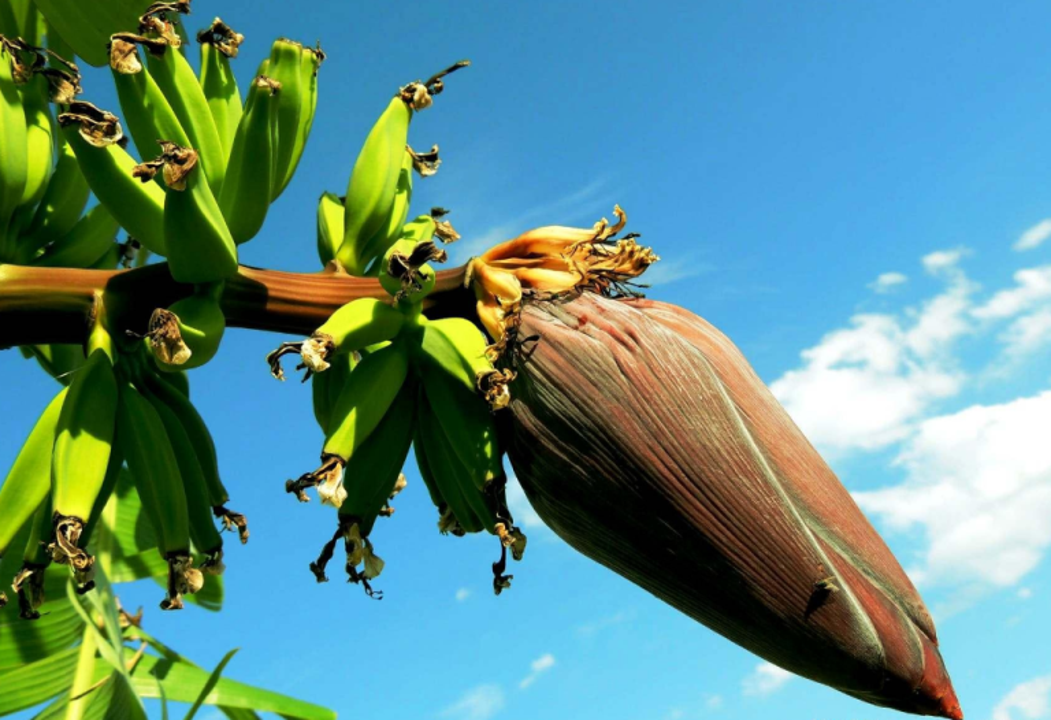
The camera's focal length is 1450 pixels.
The distance between the lens and the green banana @ (84, 453) is 28 in.
The segment joining the green banana @ (84, 453) and the spot at (366, 322) has a length of 6 in.
Comparing the dried flower remnant @ (554, 268) and the spot at (802, 537), the more distant object is the dried flower remnant @ (554, 268).
A straight line from the dried flower remnant @ (554, 268) to the spot at (802, 537) would be 8 in long.
The estimated depth of the spot at (86, 423) from the camera is 29 in.
Going straight from the spot at (474, 311) to the spot at (86, 423) covers 8 in.
The estimated depth of the spot at (474, 311) from the camera is 31 in.
